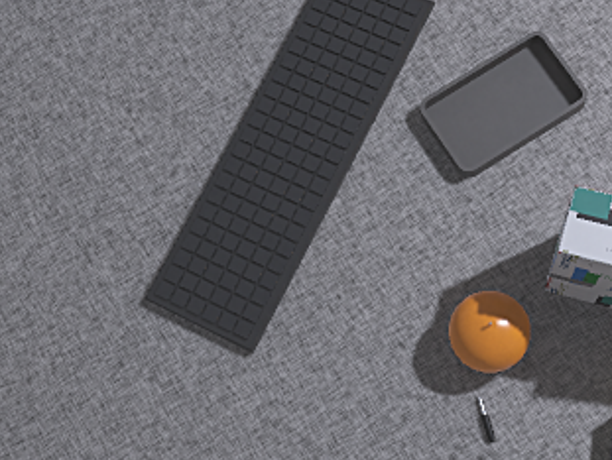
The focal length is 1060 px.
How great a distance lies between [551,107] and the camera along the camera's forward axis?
44.47 inches

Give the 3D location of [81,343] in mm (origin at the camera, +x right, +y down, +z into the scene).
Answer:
(-237, 120, 1140)

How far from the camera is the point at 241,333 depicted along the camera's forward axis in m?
1.100

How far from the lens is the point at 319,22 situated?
1.183 m

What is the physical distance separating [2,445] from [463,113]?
0.598 metres

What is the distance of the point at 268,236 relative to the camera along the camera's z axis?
3.685 ft

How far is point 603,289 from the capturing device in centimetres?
100.6

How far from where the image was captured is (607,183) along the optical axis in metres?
1.102

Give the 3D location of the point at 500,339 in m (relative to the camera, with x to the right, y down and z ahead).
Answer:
(0.186, 0.104, 1.004)

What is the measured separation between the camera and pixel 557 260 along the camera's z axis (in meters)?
0.951

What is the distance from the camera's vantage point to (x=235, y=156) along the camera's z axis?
1156 mm
